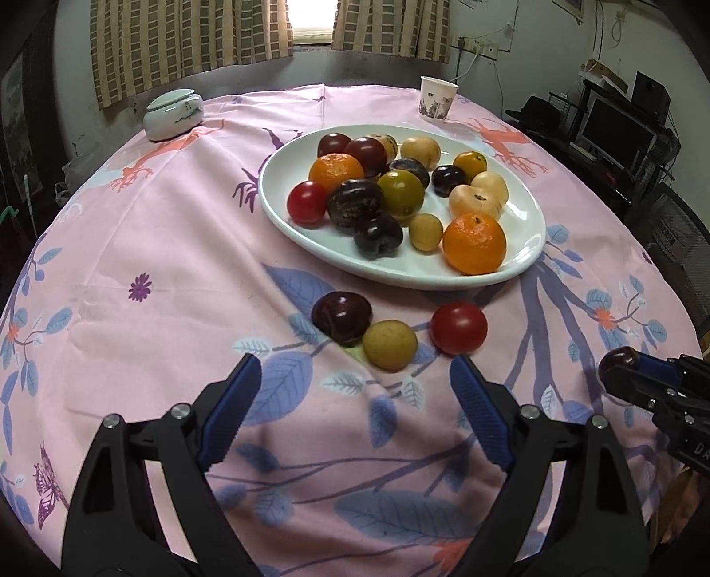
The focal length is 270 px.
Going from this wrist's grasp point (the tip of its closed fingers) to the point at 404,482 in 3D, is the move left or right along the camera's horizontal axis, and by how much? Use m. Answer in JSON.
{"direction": "right", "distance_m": 0.024}

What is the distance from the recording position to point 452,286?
145mm

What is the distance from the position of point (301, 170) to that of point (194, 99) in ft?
1.297

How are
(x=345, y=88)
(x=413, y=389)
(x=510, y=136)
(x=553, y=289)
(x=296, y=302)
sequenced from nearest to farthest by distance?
1. (x=413, y=389)
2. (x=296, y=302)
3. (x=553, y=289)
4. (x=510, y=136)
5. (x=345, y=88)

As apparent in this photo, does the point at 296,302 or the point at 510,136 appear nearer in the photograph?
the point at 296,302

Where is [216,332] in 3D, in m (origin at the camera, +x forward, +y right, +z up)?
(0.150, -0.085, -0.031)

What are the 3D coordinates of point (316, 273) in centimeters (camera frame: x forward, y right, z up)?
(18.3, -2.6, 0.6)

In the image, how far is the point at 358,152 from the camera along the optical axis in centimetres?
22.3

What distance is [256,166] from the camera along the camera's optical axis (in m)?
0.283

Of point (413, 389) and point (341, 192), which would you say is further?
point (341, 192)

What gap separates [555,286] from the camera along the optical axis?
0.619 feet

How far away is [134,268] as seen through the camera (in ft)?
0.585

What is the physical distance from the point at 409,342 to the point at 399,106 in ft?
1.746

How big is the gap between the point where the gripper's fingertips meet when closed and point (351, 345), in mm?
16

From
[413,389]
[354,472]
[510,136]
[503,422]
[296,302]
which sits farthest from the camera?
[510,136]

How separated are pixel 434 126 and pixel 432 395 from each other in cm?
43.1

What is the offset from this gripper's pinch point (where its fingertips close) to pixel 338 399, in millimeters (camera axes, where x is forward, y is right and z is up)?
(0, -8, -25)

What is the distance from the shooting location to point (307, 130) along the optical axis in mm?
363

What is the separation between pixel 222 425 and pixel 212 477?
0.054 metres

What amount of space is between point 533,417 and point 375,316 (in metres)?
0.110

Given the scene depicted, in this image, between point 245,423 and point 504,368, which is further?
point 504,368

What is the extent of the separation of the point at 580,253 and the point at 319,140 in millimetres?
310

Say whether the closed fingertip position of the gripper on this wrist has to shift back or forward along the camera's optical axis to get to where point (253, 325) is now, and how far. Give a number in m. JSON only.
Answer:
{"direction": "forward", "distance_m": 0.025}

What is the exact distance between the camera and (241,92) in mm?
871

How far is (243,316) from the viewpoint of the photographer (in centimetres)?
15.9

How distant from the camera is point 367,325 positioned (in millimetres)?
144

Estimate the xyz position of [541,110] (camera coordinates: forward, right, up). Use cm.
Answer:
(83.5, 84.2, 77.4)
